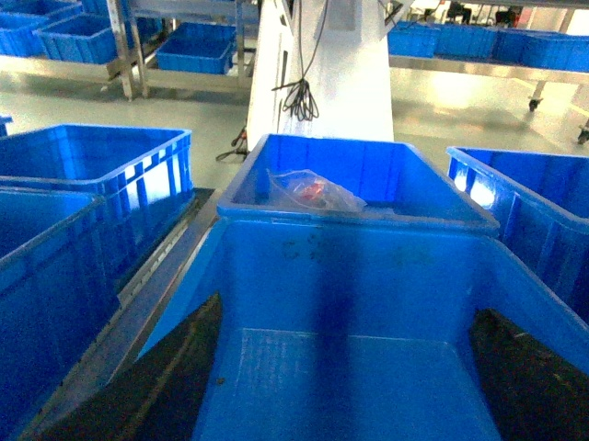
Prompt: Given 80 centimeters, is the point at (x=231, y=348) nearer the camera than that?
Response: Yes

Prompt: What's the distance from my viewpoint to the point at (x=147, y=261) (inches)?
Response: 24.7 inches

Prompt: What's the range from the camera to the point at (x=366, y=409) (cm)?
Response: 39.3 centimeters

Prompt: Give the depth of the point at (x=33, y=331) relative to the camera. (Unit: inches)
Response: 13.8 inches

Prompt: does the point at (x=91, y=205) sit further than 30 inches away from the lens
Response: No

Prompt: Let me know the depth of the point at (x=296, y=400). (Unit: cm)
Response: 39.8 centimeters

